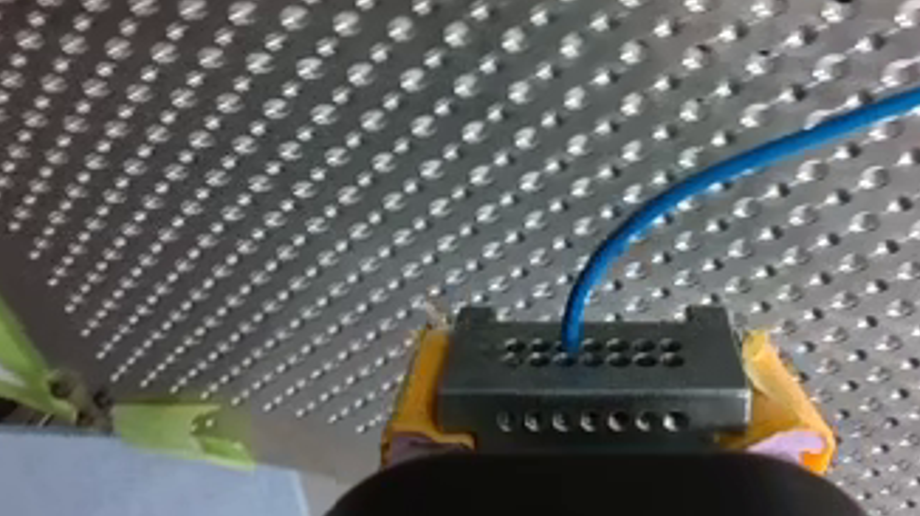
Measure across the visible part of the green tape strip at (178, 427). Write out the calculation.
Real size ≈ 8.1 cm
Opposite edges: (115, 416), (240, 438)
Size in pixels = √((240 − 115)² + (438 − 416)²) = 127 px
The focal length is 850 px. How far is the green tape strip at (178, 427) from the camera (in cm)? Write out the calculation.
Distance from the camera = focal length × real size ÷ size in pixels = 850 × 8.1 ÷ 127 = 54.2 cm
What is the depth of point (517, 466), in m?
0.085
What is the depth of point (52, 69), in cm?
34.1
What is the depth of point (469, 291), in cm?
37.4
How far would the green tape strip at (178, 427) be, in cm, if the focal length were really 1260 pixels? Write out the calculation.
Distance from the camera = focal length × real size ÷ size in pixels = 1260 × 8.1 ÷ 127 = 80.4 cm
